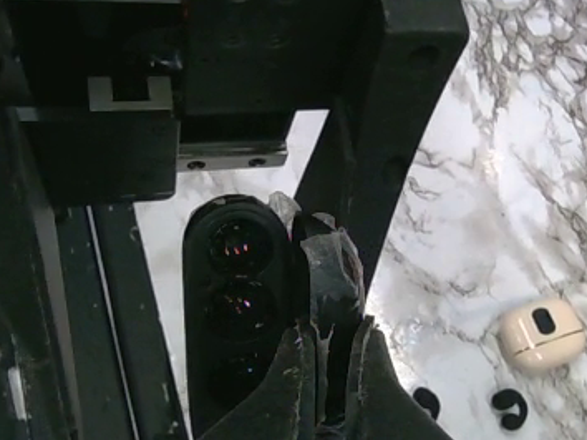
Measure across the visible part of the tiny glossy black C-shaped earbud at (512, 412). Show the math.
True span: about 2.5 cm
Edge pixels: (502, 391), (520, 427)
Apparent span = sqrt((520 - 502)^2 + (427 - 391)^2) = 40 px
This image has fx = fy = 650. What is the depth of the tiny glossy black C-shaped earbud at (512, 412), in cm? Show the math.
Distance from the camera = focal length * true span / apparent span = 650 * 2.5 / 40 = 40.6 cm
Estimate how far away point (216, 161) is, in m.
0.211
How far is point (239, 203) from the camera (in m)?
0.144
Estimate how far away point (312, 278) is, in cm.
13.3
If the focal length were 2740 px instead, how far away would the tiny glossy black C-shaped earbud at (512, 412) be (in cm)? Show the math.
Distance from the camera = focal length * true span / apparent span = 2740 * 2.5 / 40 = 171.2 cm
